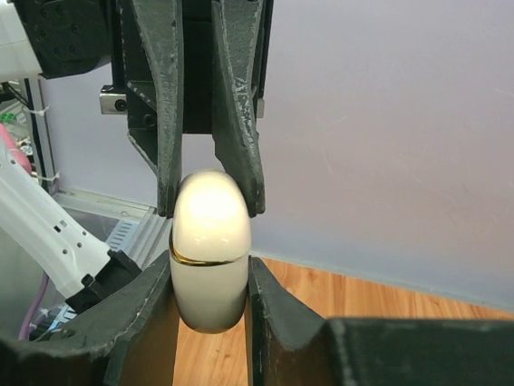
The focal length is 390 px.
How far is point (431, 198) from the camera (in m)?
0.657
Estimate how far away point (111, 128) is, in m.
0.693
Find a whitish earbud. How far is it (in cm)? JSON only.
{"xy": [208, 236], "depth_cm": 10.1}
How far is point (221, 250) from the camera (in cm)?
10.2
